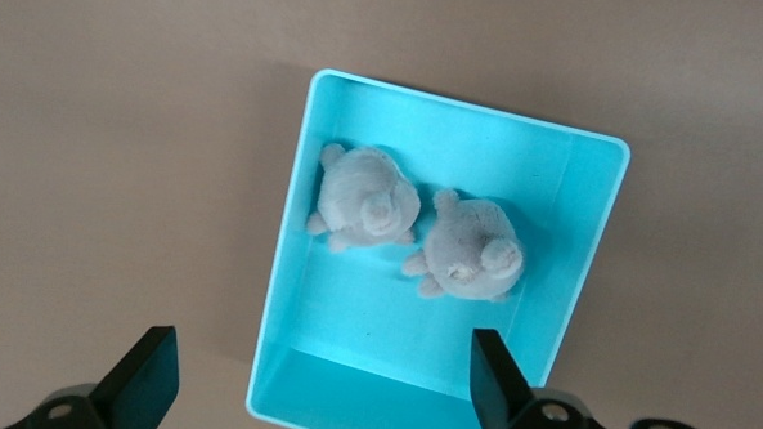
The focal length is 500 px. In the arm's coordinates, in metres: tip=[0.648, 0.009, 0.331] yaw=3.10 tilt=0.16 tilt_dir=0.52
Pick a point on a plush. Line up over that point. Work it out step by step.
Plush: at (367, 202)
Spot straight below the gripper: (384, 191)
Gap right in the picture: about -0.015 m
Gap up in the picture: about -0.009 m
Picture right, in the arm's axes = (cos(yaw), sin(yaw)) = (cos(3.10), sin(3.10)) = (-0.999, 0.042)
Picture up, in the arm's axes = (-sin(yaw), cos(yaw)) = (-0.042, -0.999)
Move = gap right * picture right + gap up * picture up = -0.015 * (-0.999, 0.042) + (-0.009) * (-0.042, -0.999) = (0.015, 0.008) m
Target = tip + move = (0.648, 0.009) + (0.015, 0.008) = (0.663, 0.017) m
Distance to move = sqrt(0.015^2 + 0.008^2) = 0.017 m
Lined up before the move (within 0.02 m)? 0.017 < 0.02, so yes
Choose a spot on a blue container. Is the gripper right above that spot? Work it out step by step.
Blue container: at (360, 360)
Spot straight below the gripper: (384, 191)
Gap right in the picture: about -0.035 m
Gap up in the picture: about -0.206 m
Picture right, in the arm's axes = (cos(yaw), sin(yaw)) = (cos(3.10), sin(3.10)) = (-0.999, 0.042)
Picture up, in the arm's axes = (-sin(yaw), cos(yaw)) = (-0.042, -0.999)
Move = gap right * picture right + gap up * picture up = -0.035 * (-0.999, 0.042) + (-0.206) * (-0.042, -0.999) = (0.044, 0.204) m
Target = tip + move = (0.648, 0.009) + (0.044, 0.204) = (0.692, 0.213) m
Distance to move = sqrt(0.044^2 + 0.204^2) = 0.209 m
Lined up (within 0.02 m)? 0.209 >= 0.02, so no
